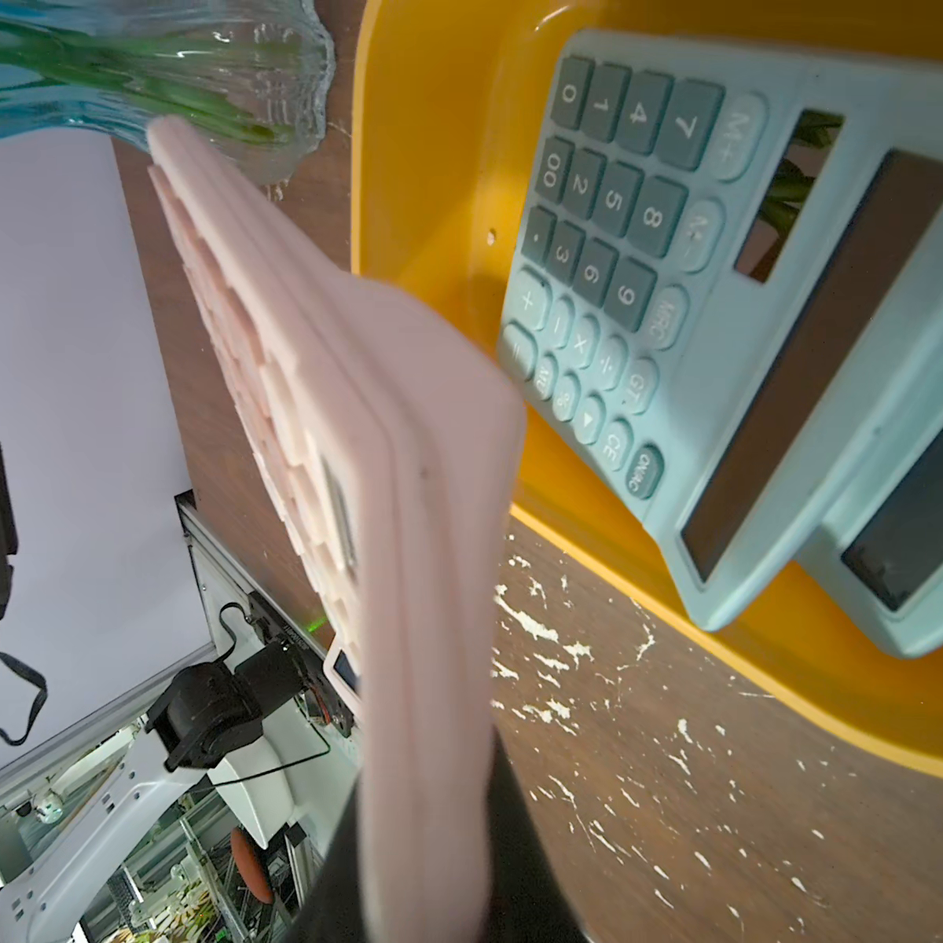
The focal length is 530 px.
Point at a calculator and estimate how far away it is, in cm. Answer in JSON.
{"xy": [809, 233], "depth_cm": 11.3}
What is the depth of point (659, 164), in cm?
14.5
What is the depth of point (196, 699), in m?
0.522
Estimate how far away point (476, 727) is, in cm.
6.4
